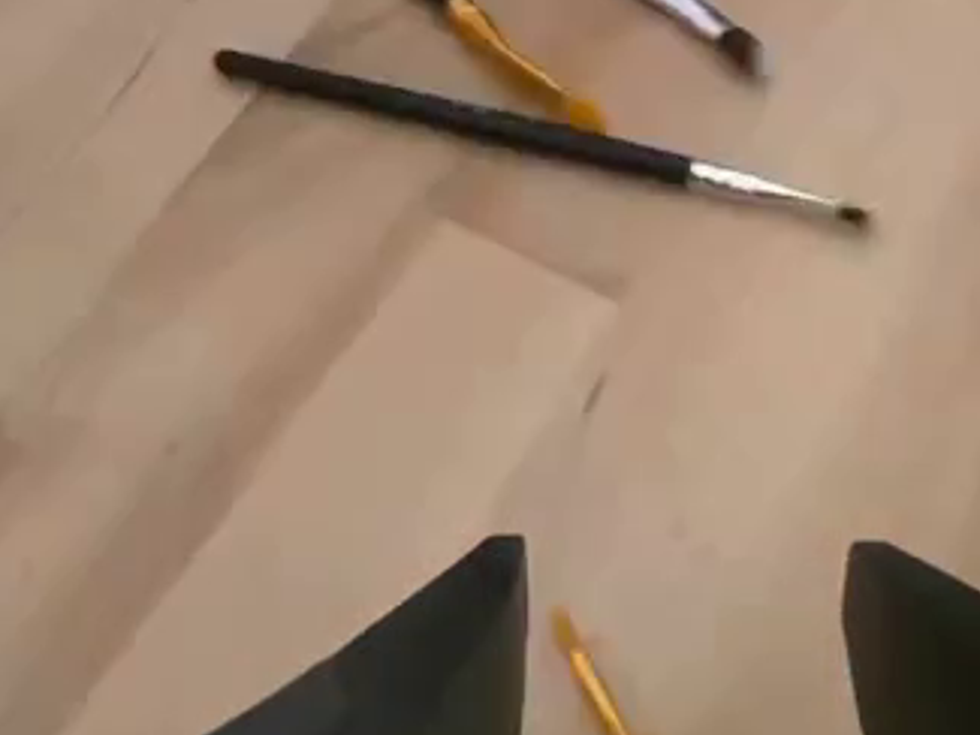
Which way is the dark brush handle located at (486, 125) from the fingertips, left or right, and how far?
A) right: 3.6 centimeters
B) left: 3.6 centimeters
B)
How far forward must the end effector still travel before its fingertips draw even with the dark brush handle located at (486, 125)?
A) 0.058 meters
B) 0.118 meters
B)
